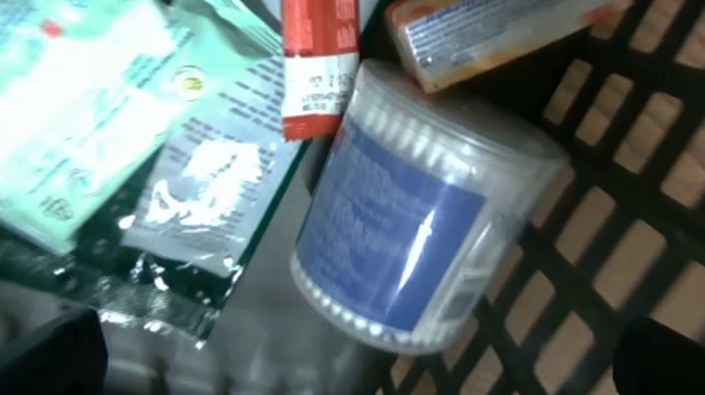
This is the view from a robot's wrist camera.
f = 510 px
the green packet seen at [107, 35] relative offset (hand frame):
Left by 3 inches, up by 1 inch and forward by 4 inches.
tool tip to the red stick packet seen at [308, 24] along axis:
5 inches.
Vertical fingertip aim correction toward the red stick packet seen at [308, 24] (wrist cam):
Up.
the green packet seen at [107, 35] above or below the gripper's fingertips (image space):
Above.
